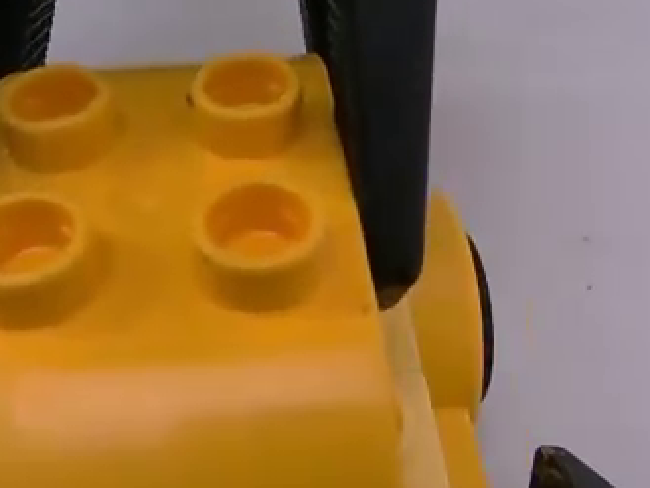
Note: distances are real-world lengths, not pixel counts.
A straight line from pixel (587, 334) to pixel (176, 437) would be 9.7cm long.
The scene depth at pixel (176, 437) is 4.9cm.
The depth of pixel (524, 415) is 12.1cm.
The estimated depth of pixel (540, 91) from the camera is 17.4cm.
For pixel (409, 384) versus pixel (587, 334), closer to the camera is pixel (409, 384).
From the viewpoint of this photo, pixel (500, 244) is 14.3cm away.
